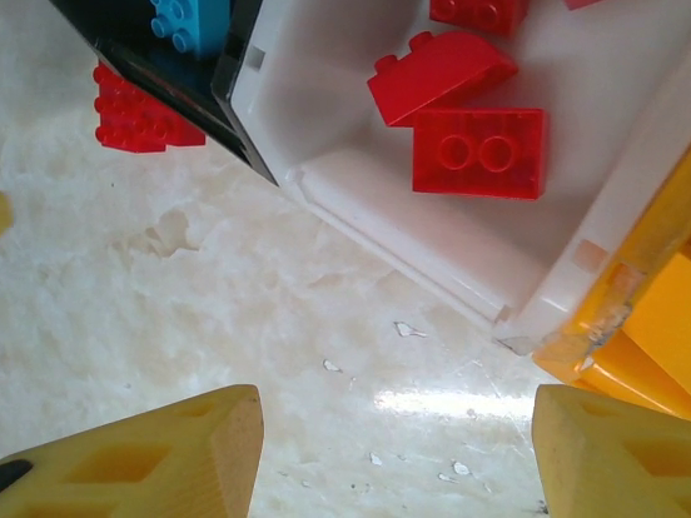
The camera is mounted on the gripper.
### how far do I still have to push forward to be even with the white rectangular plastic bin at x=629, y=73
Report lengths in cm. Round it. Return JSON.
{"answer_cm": 11}

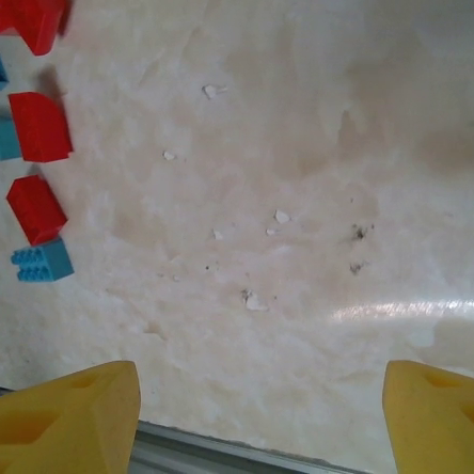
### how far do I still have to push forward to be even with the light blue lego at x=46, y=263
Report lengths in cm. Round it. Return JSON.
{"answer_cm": 23}

